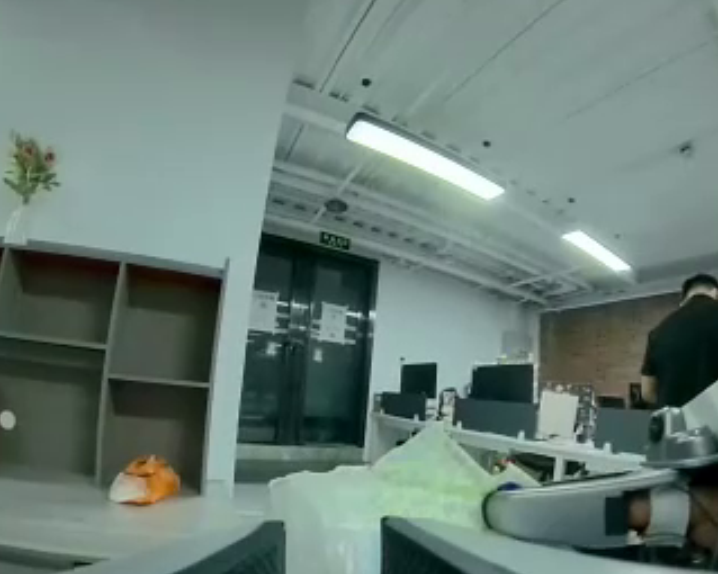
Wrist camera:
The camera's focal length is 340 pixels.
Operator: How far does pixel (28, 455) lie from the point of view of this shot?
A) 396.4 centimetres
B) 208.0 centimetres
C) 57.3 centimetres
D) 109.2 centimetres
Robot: C
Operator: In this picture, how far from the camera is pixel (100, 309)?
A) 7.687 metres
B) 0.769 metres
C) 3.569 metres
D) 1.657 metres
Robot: B
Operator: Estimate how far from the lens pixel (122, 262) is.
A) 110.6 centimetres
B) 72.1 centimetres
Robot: B
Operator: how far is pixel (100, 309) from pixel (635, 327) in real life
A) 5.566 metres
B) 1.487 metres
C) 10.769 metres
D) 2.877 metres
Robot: A
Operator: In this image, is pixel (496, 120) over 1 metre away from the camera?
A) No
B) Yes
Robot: B
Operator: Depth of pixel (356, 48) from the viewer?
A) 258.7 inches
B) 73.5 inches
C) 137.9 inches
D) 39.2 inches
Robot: B
